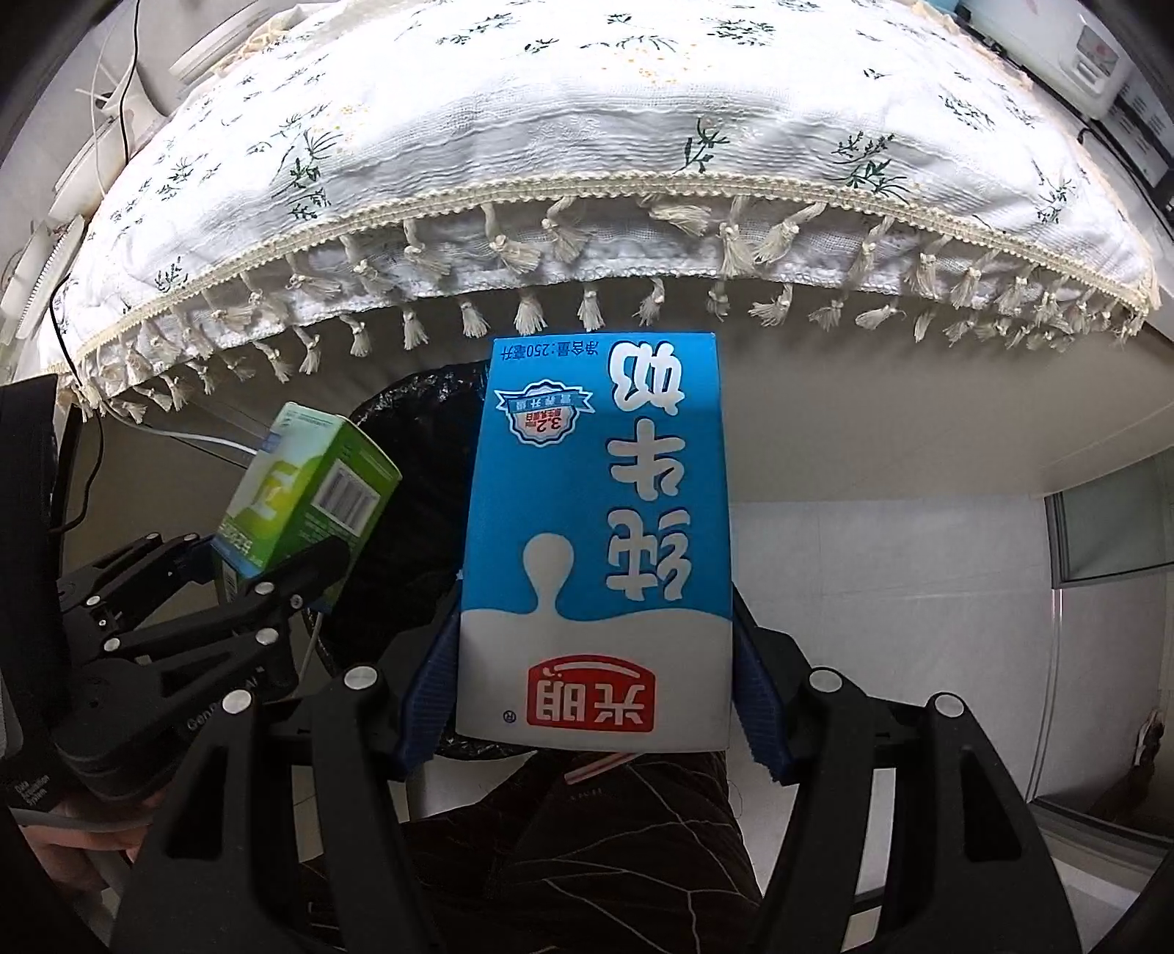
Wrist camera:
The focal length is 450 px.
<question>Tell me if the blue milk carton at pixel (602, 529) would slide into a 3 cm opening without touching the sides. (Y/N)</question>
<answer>N</answer>
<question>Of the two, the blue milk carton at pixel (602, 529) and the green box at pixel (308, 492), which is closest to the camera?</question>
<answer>The blue milk carton.</answer>
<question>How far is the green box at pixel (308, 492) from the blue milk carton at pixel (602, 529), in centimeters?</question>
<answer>Roughly 11.8 cm.</answer>
